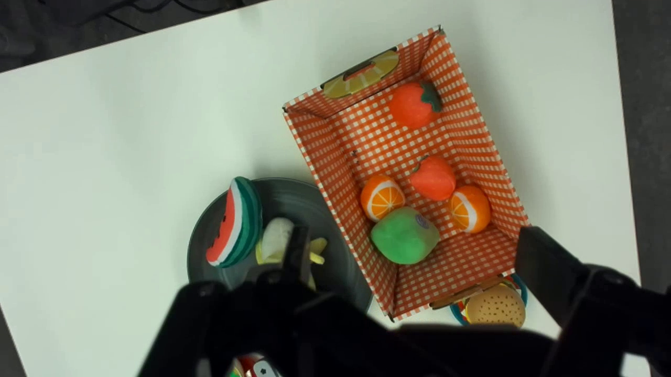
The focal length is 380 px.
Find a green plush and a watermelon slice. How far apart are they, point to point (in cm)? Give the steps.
Green plush: at (405, 235), depth: about 42.4 cm
Watermelon slice: at (238, 222), depth: about 45.6 cm
Difference across the image: about 19.2 cm
Depth difference = 45.6 - 42.4 = 3.2 cm
Total distance = sqrt(difference across the image^2 + depth difference^2) = sqrt(19.2^2 + 3.2^2) = 19.5 cm
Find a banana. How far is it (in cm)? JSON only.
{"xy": [276, 239], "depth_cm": 47.4}
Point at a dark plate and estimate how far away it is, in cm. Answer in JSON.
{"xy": [202, 235], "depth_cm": 51.8}
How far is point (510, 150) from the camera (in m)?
0.488
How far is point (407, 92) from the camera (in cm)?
42.8
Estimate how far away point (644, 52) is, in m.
1.100
